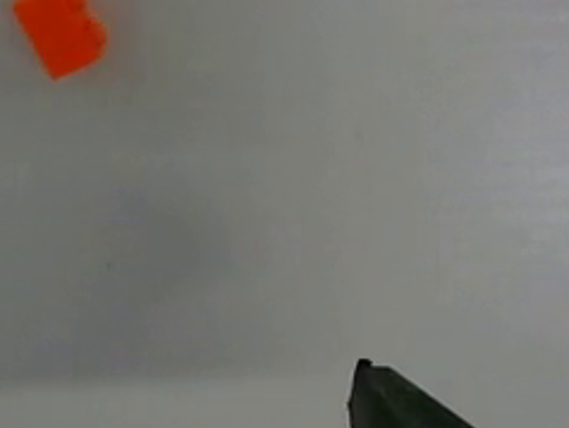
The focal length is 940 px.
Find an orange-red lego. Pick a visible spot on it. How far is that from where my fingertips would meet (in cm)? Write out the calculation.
Where the fingertips would meet: at (153, 381), depth ≈ 14.9 cm
Orange-red lego: at (58, 25), depth ≈ 17.3 cm
Ahead = object depth - fingertip depth = 17.3 - 14.9 = 2.4 cm
Right of the fingertips ≈ -1.9 cm
Down from the fingertips ≈ -6.3 cm
Distance = √(ahead² + right² + down²) = √(2.4² + (-1.9)² + (-6.3)²) = 7.0 cm
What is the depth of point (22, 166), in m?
0.192
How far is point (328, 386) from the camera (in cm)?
21.3
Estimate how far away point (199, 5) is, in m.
0.171
